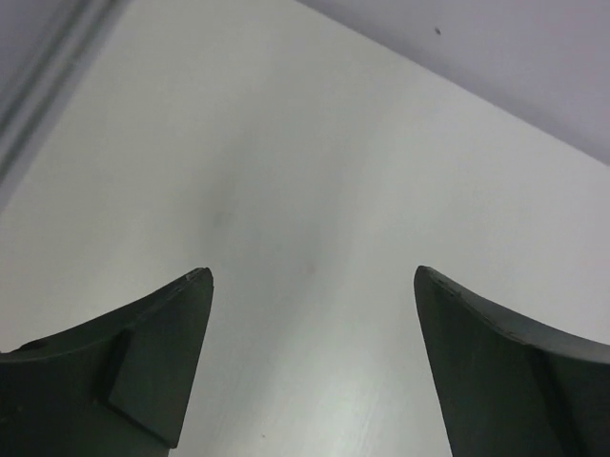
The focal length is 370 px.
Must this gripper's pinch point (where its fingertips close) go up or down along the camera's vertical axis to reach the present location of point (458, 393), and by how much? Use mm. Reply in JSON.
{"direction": "down", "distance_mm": 27}

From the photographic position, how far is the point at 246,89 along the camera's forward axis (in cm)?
35.8

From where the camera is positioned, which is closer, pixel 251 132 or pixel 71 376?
pixel 71 376

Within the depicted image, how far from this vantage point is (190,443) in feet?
0.98

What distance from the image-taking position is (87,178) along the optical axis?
0.32 m

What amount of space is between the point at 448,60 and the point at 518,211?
18.0 cm

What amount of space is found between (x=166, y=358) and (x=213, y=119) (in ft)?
0.93

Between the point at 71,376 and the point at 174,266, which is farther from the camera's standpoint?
the point at 174,266

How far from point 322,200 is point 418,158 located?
0.12m

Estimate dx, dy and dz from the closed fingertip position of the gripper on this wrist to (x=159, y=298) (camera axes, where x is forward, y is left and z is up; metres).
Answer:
(-0.040, 0.045, -0.001)

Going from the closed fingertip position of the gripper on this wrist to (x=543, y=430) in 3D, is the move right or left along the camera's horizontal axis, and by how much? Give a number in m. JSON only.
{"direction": "right", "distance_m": 0.042}

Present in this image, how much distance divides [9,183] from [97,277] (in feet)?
0.35

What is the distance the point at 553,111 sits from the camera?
1.313 ft

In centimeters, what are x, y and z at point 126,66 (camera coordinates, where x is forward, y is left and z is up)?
(33.7, 16.8, 14.9)

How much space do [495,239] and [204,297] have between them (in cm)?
34.3

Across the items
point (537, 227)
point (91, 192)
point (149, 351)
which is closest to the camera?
point (149, 351)

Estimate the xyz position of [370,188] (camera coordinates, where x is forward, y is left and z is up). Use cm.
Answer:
(36.8, -6.0, 4.1)

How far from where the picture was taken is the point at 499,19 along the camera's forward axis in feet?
1.08

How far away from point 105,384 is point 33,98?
0.35 meters

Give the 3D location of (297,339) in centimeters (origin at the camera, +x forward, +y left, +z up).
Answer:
(33.0, 1.1, -9.8)

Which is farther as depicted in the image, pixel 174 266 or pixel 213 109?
pixel 213 109

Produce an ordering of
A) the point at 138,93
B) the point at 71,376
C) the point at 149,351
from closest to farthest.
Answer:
the point at 71,376
the point at 149,351
the point at 138,93

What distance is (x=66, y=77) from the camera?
1.086ft

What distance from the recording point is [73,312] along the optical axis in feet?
0.97

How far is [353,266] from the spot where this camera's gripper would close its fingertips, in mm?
207

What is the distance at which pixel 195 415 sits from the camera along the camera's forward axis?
303 millimetres

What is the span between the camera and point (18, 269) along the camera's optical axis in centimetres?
29.3
